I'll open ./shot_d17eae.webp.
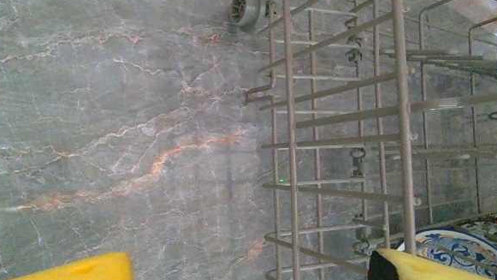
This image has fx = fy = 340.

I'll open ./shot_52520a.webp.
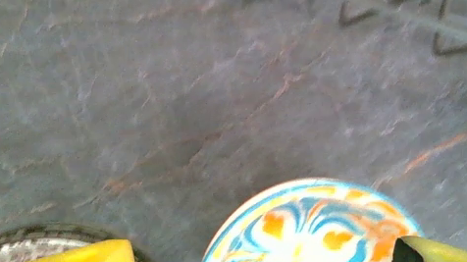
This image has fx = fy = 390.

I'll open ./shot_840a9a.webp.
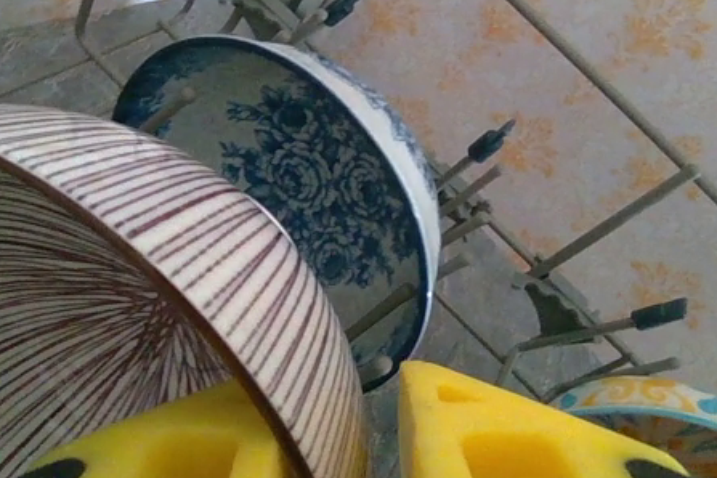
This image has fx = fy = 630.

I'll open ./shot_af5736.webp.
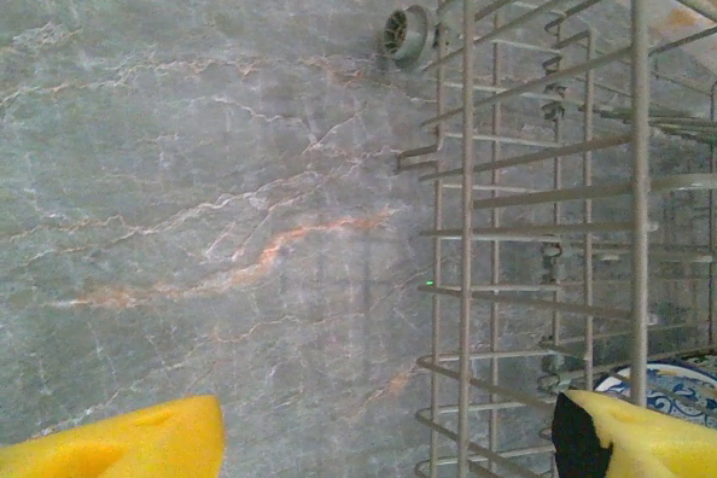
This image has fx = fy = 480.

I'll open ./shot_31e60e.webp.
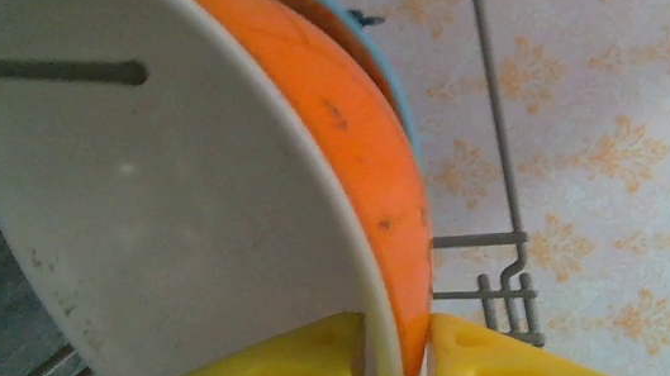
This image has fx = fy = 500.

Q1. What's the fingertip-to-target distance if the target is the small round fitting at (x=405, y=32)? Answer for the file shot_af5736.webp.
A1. 22.8 centimeters

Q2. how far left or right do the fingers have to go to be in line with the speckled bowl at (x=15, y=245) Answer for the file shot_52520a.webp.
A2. Left by 9.8 centimeters

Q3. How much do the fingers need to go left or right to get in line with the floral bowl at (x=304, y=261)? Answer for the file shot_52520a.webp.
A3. Right by 2.6 centimeters

